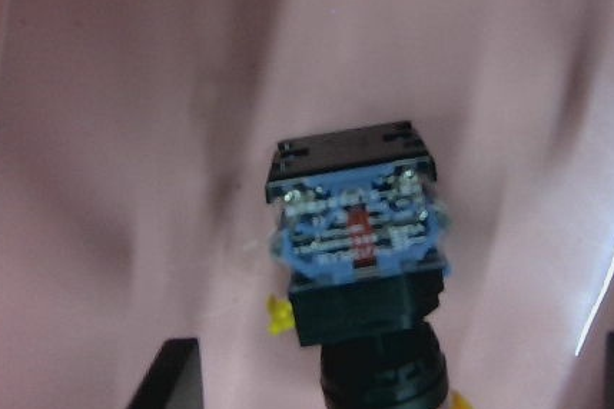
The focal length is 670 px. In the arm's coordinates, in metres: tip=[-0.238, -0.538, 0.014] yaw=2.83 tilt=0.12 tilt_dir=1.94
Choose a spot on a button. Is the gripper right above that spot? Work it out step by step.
Button: at (355, 238)
Going straight down, the gripper lands at: (398, 349)
Offset right in the picture: about -0.012 m
Offset up in the picture: about 0.038 m
Picture right, in the arm's axes = (cos(yaw), sin(yaw)) = (cos(2.83), sin(2.83)) = (-0.952, 0.307)
Picture up, in the arm's axes = (-sin(yaw), cos(yaw)) = (-0.307, -0.952)
Move = offset right * picture right + offset up * picture up = -0.012 * (-0.952, 0.307) + 0.038 * (-0.307, -0.952) = (0.000, -0.040) m
Target = tip + move = (-0.238, -0.538) + (0.000, -0.040) = (-0.238, -0.578) m
Distance to move = sqrt(0.000^2 + (-0.040)^2) = 0.040 m
Lined up (within 0.02 m)? 0.040 >= 0.02, so no
